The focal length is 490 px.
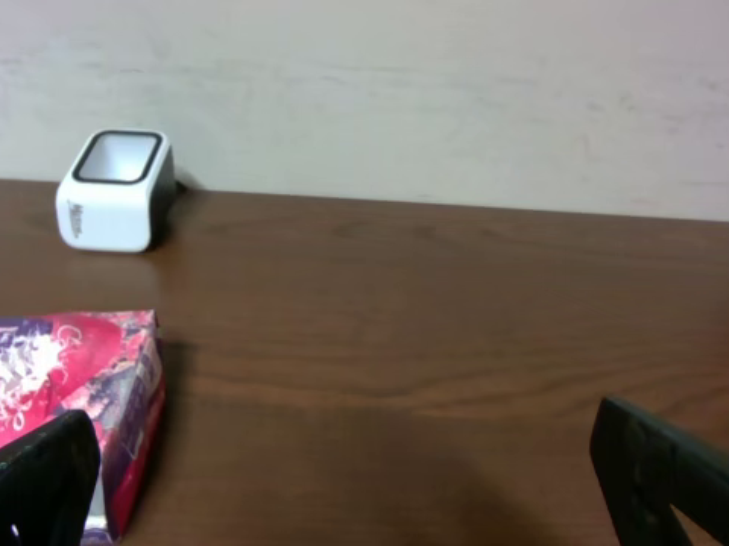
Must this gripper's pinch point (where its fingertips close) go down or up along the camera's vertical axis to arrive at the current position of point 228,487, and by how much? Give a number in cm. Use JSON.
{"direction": "down", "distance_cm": 8.2}

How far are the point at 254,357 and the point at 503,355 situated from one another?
0.184 m

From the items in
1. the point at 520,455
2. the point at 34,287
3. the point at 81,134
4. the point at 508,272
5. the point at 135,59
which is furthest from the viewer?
the point at 81,134

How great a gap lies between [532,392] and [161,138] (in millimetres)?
412

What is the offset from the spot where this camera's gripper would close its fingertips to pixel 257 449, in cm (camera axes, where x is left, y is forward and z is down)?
(5.7, 19.0, 6.9)

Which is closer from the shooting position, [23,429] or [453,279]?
[23,429]

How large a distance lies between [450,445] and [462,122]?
0.386m

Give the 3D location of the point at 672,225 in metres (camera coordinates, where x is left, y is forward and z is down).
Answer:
(-0.368, 0.610, -0.057)

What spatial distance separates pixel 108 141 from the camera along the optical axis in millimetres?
477

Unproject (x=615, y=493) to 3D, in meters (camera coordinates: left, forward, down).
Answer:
(-0.045, 0.090, 0.039)

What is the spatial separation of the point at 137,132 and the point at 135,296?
0.191m

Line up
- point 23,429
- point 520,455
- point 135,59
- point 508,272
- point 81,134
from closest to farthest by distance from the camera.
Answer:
point 23,429, point 520,455, point 508,272, point 135,59, point 81,134

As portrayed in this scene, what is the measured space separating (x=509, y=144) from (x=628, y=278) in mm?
198

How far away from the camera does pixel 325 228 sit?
1.752 ft

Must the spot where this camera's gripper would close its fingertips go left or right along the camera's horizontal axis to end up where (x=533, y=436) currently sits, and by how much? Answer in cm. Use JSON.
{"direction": "right", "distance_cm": 11.0}

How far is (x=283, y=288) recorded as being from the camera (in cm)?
42.7

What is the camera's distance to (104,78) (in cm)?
52.8

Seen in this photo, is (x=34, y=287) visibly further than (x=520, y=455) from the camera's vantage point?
Yes

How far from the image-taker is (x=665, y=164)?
1.945 ft

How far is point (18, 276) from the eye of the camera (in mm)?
411

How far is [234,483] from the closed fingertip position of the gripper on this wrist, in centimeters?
19.9

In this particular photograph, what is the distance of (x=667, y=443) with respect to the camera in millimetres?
77

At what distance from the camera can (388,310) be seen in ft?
1.353

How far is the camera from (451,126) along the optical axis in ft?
1.855

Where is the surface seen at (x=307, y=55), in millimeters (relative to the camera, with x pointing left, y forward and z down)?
(62, 524, -234)

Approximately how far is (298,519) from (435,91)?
454 mm

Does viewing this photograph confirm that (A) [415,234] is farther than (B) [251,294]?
Yes
